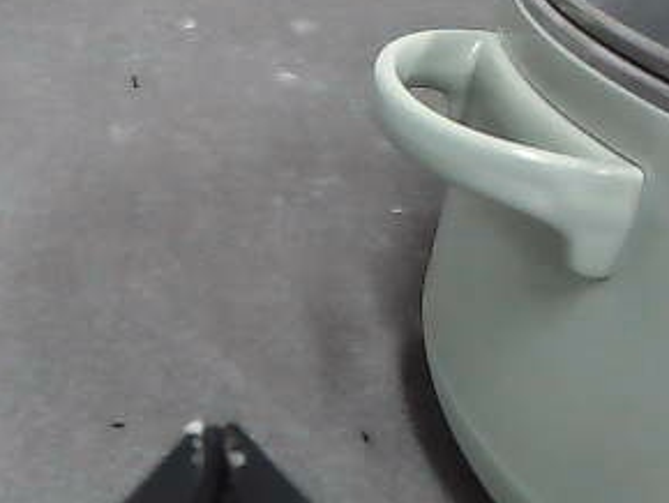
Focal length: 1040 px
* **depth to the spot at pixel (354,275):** 37.8 centimeters
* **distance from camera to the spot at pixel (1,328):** 33.1 centimeters
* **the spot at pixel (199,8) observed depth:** 59.3 centimeters
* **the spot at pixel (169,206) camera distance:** 40.6 centimeters
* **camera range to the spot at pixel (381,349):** 34.5 centimeters
